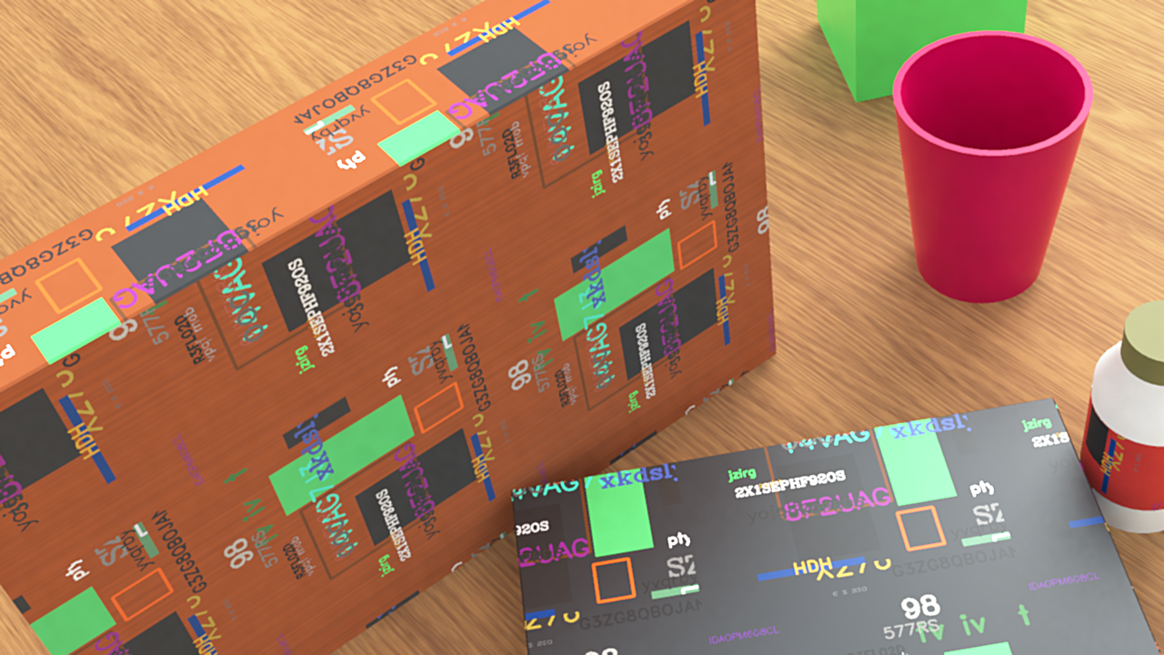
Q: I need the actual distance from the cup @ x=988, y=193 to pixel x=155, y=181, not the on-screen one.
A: 33.1 cm
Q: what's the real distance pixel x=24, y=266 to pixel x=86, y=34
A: 48.9 cm
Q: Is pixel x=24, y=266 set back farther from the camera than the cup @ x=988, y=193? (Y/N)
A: N
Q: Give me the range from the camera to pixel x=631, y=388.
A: 64.2 cm
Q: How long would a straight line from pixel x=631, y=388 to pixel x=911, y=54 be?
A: 25.9 cm
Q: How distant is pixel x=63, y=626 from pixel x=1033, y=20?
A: 57.7 cm
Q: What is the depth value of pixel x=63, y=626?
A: 52.1 cm
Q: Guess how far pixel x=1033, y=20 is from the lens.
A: 82.7 cm
